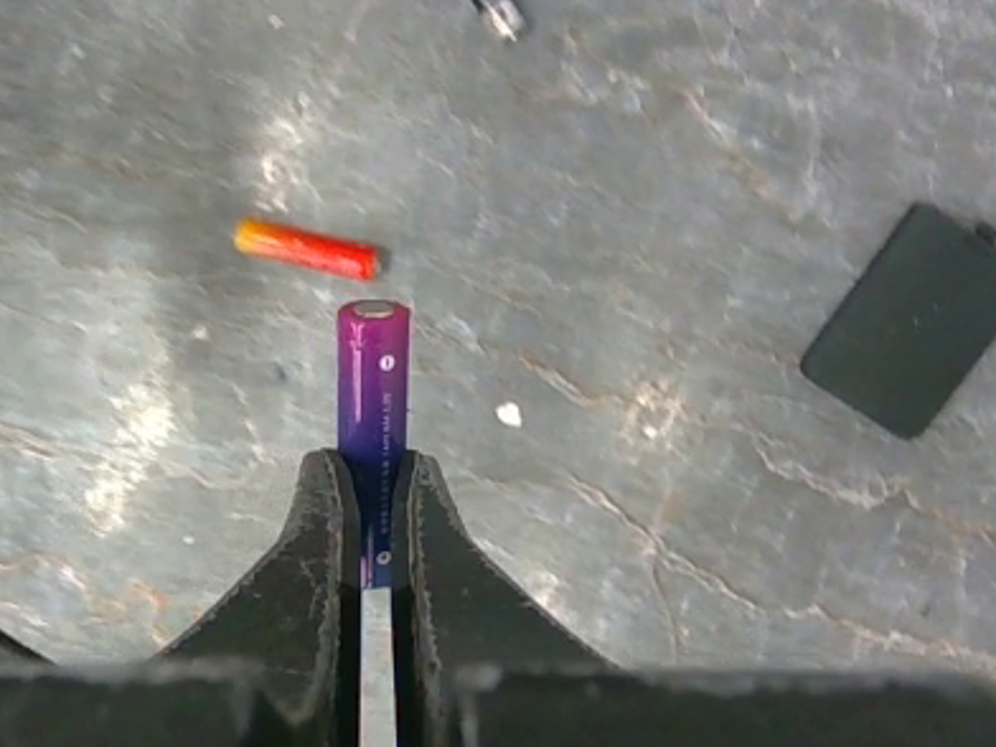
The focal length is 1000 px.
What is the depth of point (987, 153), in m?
0.267
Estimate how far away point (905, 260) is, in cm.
26.8
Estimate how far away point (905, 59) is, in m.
0.268
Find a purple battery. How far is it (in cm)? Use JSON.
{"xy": [372, 326], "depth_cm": 13.6}
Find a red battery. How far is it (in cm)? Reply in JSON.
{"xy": [257, 237], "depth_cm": 29.4}
